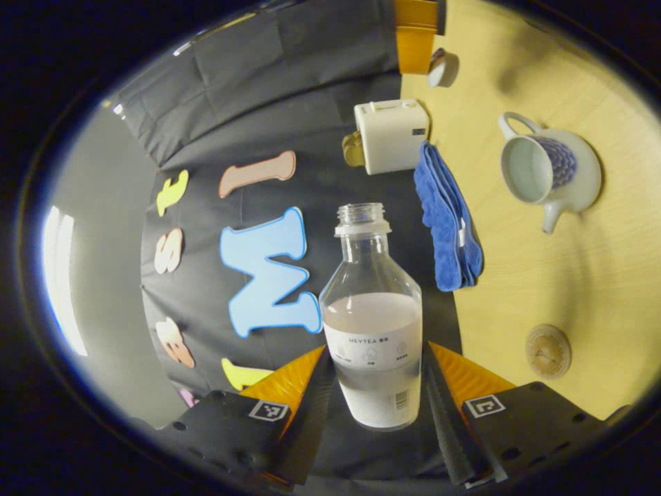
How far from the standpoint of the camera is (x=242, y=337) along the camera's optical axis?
57.8cm

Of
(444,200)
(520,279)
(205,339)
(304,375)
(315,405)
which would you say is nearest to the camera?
(315,405)

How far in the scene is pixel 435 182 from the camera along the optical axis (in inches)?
16.27

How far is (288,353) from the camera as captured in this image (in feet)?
1.778

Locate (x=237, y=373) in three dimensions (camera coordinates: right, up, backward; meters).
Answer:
(-0.320, -0.443, -0.554)

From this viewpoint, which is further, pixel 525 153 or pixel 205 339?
pixel 205 339

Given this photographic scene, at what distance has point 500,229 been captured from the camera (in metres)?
0.253

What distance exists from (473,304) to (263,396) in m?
0.457

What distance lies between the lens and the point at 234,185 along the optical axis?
0.714 m

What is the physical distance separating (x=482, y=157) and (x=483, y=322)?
35.3cm

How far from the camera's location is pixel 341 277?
12.0 centimetres

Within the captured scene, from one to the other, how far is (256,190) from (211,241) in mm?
251

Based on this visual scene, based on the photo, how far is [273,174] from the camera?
26.59 inches

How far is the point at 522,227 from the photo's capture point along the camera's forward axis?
0.650ft

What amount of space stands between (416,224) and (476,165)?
288mm

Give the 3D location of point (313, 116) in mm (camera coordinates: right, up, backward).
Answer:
(-77, 478, -596)

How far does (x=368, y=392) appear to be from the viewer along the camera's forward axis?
0.105m

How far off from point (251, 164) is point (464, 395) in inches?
33.43

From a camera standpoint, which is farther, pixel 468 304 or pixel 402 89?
pixel 402 89

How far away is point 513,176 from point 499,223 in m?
0.183

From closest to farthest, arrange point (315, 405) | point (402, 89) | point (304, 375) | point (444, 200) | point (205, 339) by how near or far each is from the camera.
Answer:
point (315, 405) < point (304, 375) < point (444, 200) < point (402, 89) < point (205, 339)

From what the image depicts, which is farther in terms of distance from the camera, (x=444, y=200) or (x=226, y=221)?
(x=226, y=221)

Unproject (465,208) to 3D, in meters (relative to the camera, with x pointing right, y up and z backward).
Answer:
(0.249, 0.087, -0.351)
